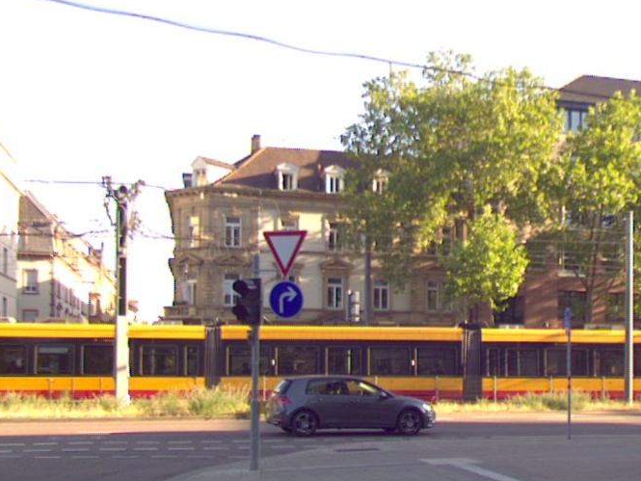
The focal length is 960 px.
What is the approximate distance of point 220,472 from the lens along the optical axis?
1556cm

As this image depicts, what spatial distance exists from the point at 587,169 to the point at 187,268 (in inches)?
1022

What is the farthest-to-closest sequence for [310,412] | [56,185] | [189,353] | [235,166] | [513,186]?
1. [235,166]
2. [513,186]
3. [189,353]
4. [56,185]
5. [310,412]

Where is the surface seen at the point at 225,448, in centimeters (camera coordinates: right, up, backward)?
(-199, -428, -2018)

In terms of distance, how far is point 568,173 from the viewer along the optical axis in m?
56.5

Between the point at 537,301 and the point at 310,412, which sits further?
the point at 537,301

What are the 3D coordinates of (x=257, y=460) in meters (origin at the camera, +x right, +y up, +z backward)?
(-1.16, -4.03, -17.93)

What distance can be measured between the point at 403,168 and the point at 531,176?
935 cm

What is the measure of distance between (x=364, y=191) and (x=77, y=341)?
31.0 metres

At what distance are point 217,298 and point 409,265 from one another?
14.0 meters

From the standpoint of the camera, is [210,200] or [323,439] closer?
[323,439]

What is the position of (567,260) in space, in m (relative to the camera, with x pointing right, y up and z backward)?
(17.83, -1.40, -68.33)

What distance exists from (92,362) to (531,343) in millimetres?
18576

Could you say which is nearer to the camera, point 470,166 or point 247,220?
point 470,166

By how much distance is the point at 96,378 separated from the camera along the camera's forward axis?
39820 mm

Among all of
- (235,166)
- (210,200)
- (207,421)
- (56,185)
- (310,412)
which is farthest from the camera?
(235,166)

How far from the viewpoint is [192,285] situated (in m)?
63.7

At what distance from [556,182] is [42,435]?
38.3 meters

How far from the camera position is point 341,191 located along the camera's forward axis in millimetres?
65933

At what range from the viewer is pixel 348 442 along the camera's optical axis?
21588 mm

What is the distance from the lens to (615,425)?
28332mm

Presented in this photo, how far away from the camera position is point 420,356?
4324cm

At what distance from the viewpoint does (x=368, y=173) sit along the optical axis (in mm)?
59449
